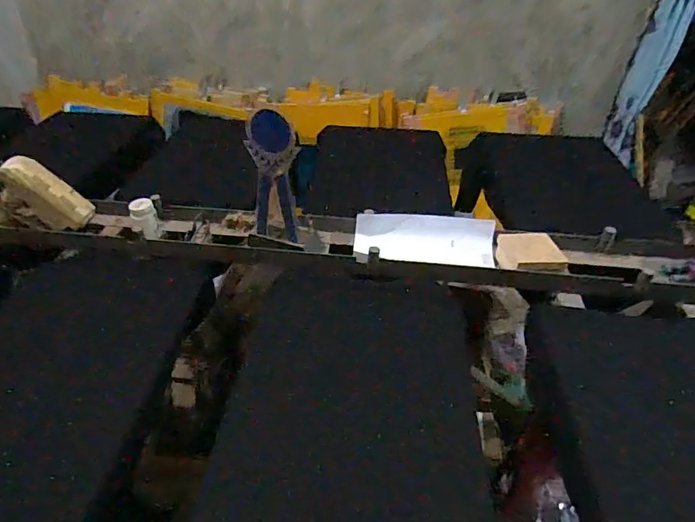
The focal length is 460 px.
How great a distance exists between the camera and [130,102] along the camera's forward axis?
255.1cm

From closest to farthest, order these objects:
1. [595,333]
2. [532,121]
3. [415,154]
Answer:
1. [595,333]
2. [415,154]
3. [532,121]

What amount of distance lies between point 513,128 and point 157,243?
5.729 feet

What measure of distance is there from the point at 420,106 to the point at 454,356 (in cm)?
159.5

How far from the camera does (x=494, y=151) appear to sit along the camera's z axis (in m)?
1.801

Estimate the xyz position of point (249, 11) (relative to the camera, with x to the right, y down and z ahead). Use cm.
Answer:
(-51.2, -129.5, 233.7)

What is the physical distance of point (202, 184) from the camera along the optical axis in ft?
5.820

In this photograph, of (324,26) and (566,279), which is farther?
(324,26)

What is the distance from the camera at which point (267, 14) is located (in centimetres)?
232.5

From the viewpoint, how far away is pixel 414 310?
1124mm

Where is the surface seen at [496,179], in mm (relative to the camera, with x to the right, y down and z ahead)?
(569, -313, 1812)

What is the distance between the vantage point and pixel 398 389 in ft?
3.602

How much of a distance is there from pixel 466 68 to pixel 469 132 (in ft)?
1.413

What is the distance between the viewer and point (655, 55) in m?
2.144

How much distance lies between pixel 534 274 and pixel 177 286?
824 mm

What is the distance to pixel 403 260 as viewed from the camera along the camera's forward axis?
1116mm

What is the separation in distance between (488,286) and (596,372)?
10.78 inches

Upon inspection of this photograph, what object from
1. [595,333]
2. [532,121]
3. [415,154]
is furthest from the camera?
[532,121]

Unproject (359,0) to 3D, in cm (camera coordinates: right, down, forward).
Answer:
(5.7, -131.1, 231.1)

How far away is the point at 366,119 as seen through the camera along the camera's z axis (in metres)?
2.335

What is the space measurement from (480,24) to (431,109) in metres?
0.490

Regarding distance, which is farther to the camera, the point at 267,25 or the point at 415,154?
the point at 267,25

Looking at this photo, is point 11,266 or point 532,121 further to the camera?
point 532,121
